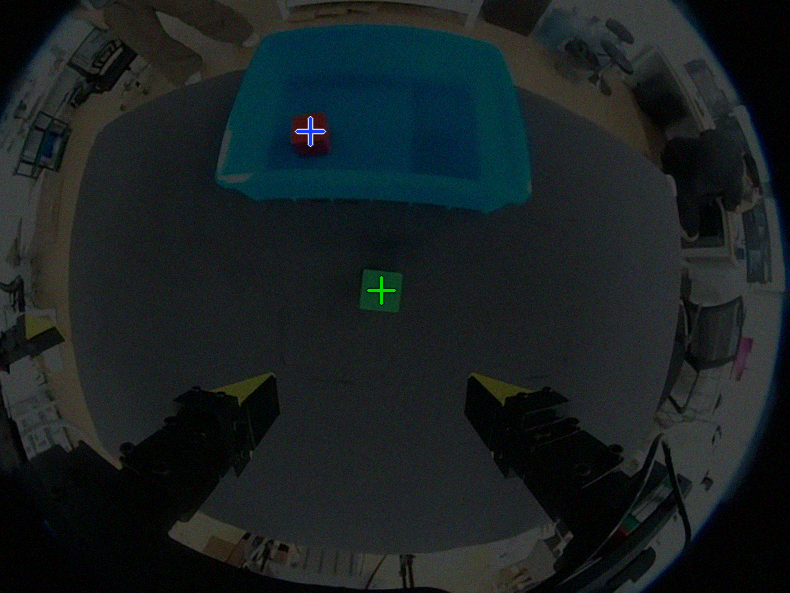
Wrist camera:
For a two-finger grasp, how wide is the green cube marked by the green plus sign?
My estimate is 3.1 centimetres.

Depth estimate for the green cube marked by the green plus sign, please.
Estimated at 19.7 centimetres.

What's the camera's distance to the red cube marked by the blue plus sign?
About 18.4 centimetres from the camera.

